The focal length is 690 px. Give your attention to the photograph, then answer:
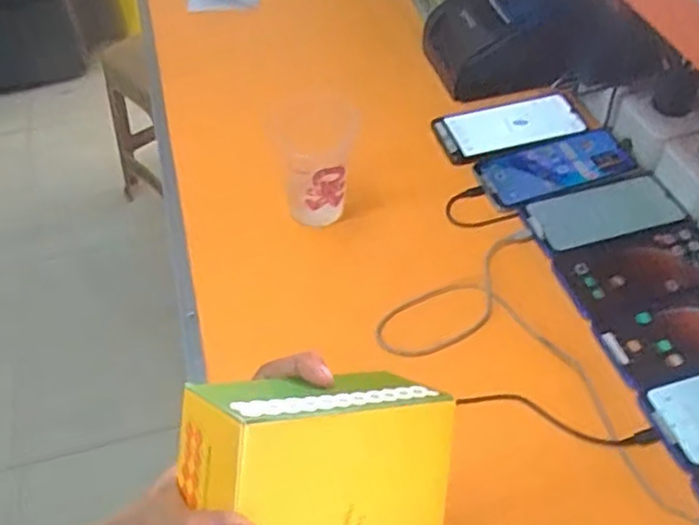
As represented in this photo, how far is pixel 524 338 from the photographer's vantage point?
61.9cm

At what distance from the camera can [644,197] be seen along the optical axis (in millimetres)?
720

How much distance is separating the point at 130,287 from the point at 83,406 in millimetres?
404

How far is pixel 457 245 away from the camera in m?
0.698

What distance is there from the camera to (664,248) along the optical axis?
0.680 metres

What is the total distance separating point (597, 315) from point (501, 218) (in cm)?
14.7

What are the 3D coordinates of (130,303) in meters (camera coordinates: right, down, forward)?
(-0.650, 0.122, 2.034)

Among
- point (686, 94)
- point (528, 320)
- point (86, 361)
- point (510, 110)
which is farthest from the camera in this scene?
point (86, 361)

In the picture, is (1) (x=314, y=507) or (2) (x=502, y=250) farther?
(2) (x=502, y=250)

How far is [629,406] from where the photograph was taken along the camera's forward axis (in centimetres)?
56.8

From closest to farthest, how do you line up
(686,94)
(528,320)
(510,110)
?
1. (528,320)
2. (686,94)
3. (510,110)

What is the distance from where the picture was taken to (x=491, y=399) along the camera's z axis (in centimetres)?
57.8

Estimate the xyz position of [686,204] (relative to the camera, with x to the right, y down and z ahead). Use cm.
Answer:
(36.1, -6.2, 73.5)

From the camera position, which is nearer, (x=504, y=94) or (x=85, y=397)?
(x=504, y=94)

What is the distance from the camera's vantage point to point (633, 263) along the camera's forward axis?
666 mm

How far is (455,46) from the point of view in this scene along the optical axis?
0.859m

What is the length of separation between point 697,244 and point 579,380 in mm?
210

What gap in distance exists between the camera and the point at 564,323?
0.626 m

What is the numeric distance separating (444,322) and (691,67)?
1.330 feet

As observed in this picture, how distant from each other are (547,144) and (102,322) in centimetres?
161.9

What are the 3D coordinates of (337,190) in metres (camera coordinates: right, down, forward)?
(-0.012, -0.071, 0.674)

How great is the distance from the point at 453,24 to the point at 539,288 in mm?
391

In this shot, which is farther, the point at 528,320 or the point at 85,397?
the point at 85,397
